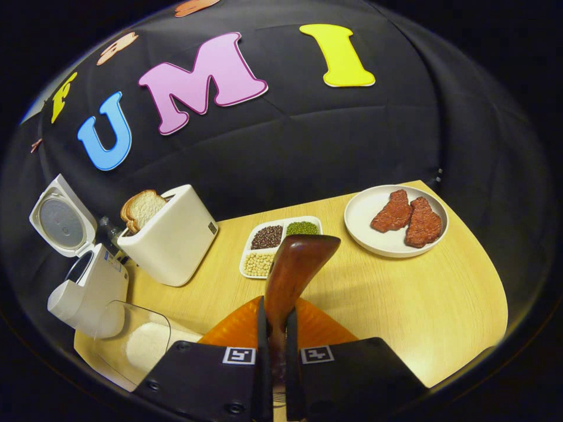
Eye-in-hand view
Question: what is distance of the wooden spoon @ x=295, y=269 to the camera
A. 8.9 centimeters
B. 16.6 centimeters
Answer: A. 8.9 centimeters

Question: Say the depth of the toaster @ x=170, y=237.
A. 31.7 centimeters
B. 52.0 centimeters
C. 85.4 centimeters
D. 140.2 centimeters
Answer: A. 31.7 centimeters

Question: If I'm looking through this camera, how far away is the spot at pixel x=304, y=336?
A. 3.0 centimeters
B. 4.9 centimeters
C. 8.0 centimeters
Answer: C. 8.0 centimeters

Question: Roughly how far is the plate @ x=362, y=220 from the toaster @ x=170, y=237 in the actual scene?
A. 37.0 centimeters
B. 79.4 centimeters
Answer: A. 37.0 centimeters

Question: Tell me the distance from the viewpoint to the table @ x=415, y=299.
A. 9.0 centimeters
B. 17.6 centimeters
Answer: B. 17.6 centimeters

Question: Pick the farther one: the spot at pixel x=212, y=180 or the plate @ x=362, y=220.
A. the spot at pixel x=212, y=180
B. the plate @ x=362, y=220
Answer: A. the spot at pixel x=212, y=180

